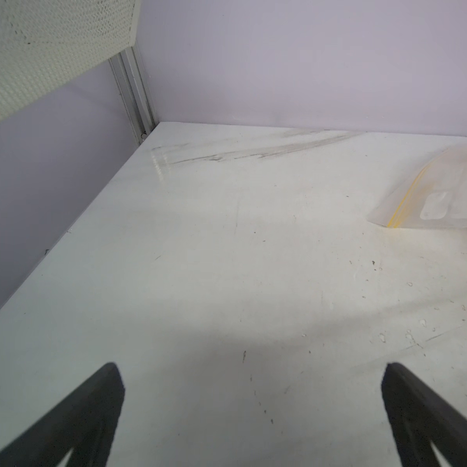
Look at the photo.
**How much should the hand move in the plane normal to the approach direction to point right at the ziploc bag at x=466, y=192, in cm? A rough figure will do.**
Right by 16cm / up by 2cm

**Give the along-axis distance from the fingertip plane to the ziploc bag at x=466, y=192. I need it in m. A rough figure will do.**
0.13m

